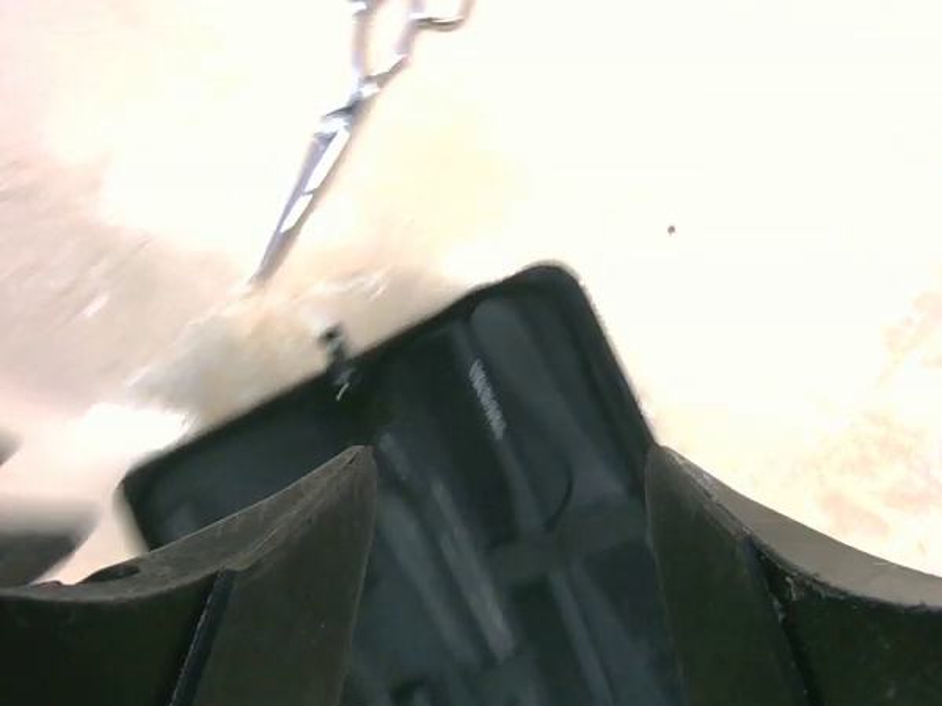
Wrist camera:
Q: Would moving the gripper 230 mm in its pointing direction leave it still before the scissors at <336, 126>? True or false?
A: False.
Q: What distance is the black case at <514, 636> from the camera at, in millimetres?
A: 275
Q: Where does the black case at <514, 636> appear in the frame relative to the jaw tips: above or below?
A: Below.
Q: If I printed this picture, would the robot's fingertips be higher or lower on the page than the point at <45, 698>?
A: Higher.
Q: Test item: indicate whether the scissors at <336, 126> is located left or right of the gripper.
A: left
